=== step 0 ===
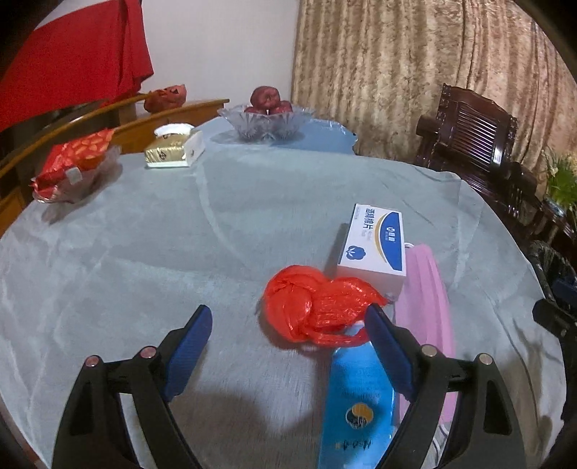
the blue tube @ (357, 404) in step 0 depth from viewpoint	11.0 cm.
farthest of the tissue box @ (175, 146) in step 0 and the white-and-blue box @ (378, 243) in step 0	The tissue box.
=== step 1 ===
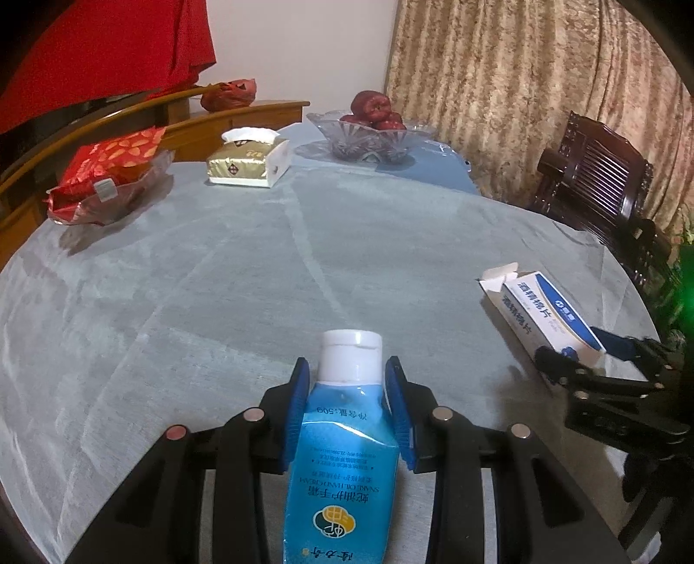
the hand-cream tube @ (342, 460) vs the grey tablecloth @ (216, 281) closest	The hand-cream tube.
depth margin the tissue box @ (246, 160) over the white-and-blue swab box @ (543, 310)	16.1 cm.
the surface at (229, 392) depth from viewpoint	14.4 cm.
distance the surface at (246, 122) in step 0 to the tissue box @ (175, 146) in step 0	19.0 cm.
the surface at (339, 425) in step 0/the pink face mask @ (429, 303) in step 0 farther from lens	The pink face mask @ (429, 303) in step 0.
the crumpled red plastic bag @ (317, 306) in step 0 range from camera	12.8 cm.
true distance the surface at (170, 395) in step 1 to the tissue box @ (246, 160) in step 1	32.7 cm.
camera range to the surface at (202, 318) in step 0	10.0 cm.
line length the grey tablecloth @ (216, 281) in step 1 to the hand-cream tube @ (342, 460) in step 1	18.8 cm.
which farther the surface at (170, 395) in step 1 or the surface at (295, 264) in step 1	The surface at (295, 264) in step 1.
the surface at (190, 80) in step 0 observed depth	114.7 cm.
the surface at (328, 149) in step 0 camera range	51.6 cm.
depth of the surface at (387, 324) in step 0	8.8 cm.
